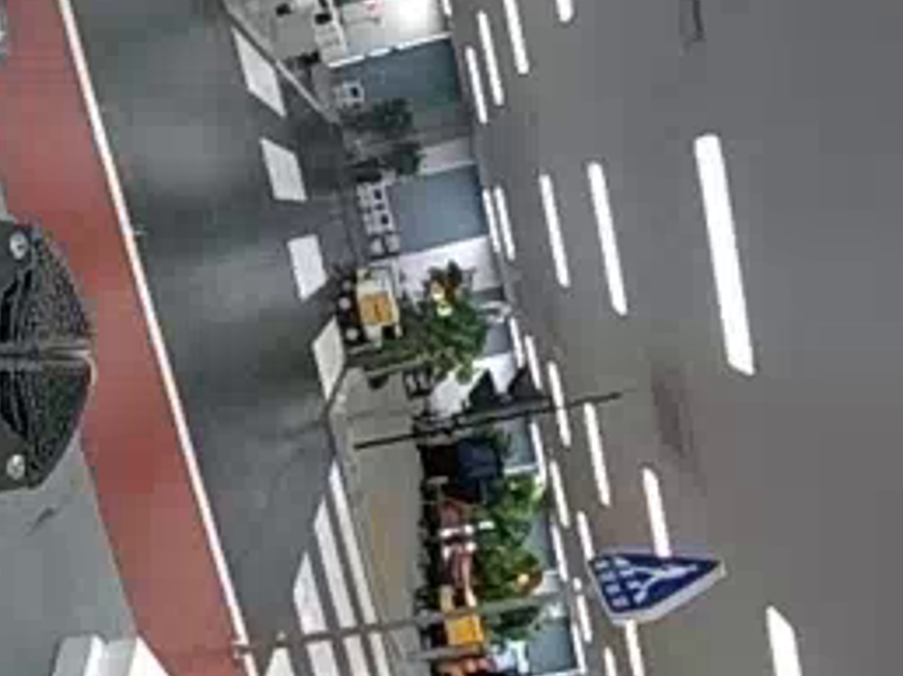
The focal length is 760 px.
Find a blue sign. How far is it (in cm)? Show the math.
Pixel: (649, 583)
Opposite edges: (596, 586), (708, 586)
Size in the image = 708 − 596 = 112 px
True size ≈ 41.0 cm
Distance = focal length × true size ÷ size in the image = 760 × 41.0 ÷ 112 = 278.2 cm
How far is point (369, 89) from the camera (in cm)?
1191.1
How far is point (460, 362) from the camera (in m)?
9.49
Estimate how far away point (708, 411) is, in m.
4.91
